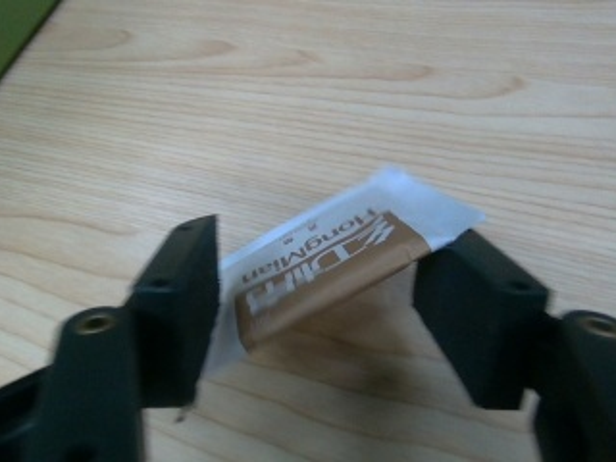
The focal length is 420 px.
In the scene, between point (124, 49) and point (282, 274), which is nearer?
point (282, 274)

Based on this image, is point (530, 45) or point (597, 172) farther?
point (530, 45)

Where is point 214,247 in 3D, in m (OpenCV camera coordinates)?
(-0.021, 0.004, 0.092)

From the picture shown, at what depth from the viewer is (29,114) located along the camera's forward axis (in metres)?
0.16

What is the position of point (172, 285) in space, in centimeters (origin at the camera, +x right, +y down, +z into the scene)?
(-2.3, 0.9, 6.8)

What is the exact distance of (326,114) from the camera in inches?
6.25

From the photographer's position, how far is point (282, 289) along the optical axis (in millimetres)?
88

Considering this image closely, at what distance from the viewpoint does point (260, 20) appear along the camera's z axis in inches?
7.37

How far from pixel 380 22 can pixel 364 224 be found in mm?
127

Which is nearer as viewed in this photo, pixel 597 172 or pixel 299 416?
pixel 299 416

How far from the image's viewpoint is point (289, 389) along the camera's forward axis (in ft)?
0.37

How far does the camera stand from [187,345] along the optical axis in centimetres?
7.2

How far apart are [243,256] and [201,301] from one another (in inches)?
1.22

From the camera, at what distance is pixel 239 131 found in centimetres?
15.6

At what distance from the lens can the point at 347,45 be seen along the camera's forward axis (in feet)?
0.58

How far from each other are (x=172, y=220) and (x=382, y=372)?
8.1 cm

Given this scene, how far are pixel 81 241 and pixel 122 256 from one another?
0.66 inches

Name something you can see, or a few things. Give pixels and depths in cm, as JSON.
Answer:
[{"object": "wooden table", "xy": [449, 99], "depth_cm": 16.0}]
